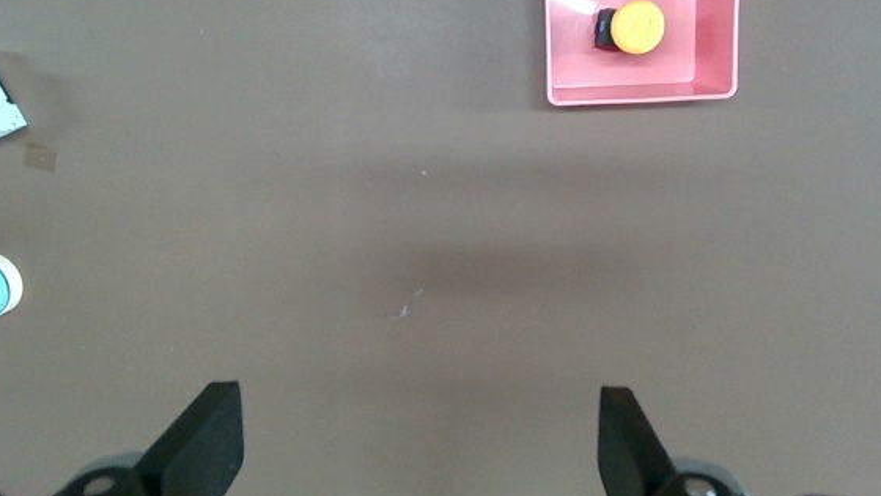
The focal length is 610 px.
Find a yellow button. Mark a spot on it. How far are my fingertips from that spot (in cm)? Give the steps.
Where the fingertips would meet: pixel (426, 402), depth ≈ 16.4 cm
Yellow button: pixel (639, 21), depth ≈ 44.5 cm
Forward = object depth − fingertip depth = 44.5 − 16.4 = 28.1 cm
Right of the fingertips ≈ 13.7 cm
Down from the fingertips ≈ -17.6 cm
Distance = √(forward² + right² + down²) = √(28.1² + 13.7² + (-17.6)²) = 35.9 cm
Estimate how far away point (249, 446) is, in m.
0.61
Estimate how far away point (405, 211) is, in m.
0.56
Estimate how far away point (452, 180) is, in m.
0.56
